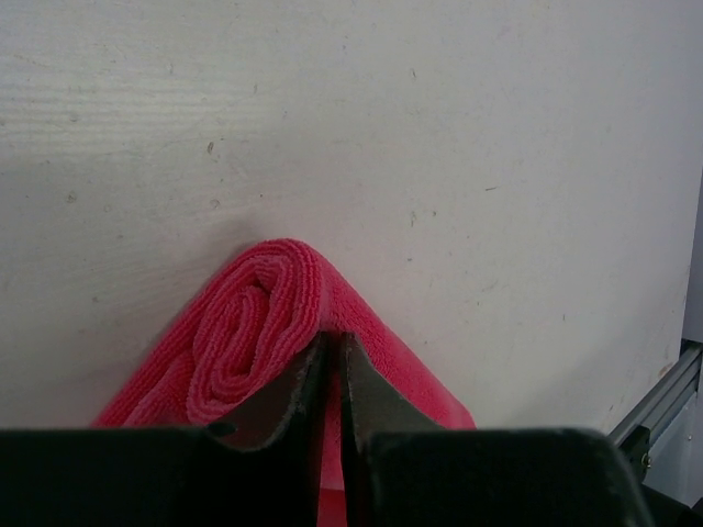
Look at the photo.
Find the distance between the surface at (435, 230) and the camera. Round it.
=> 22 centimeters
Let me know the depth of the surface at (309, 142). Round it.
=> 17 centimeters
If you measured straight from the surface at (35, 77) to the surface at (309, 142) with a ruler, what would you get? Round it.
=> 9 centimeters
depth check: the surface at (35, 77) beyond the surface at (523, 266)? True or false?
=> false
What's the distance to the surface at (275, 55) from the camera position? Round it.
=> 15 centimeters
how far away is the surface at (12, 154) from the camera in this shot
Round it.
=> 11 centimeters
